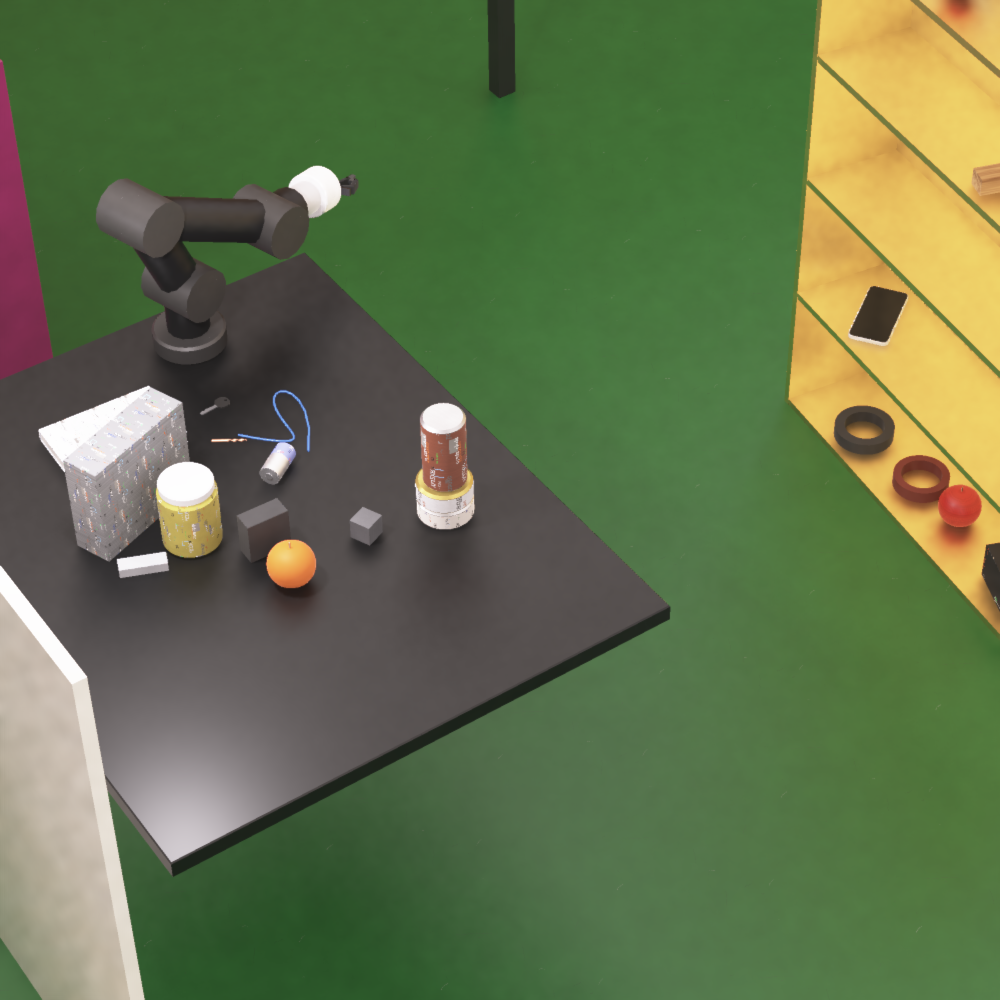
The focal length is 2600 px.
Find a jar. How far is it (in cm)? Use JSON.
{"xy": [189, 510], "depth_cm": 374.1}
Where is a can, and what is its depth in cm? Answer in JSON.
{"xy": [443, 447], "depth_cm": 373.9}
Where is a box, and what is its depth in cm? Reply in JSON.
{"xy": [124, 472], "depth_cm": 374.9}
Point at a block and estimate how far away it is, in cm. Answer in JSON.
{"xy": [366, 526], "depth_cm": 380.7}
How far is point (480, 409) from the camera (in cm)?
502.6
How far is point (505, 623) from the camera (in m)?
3.707
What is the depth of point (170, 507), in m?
3.744
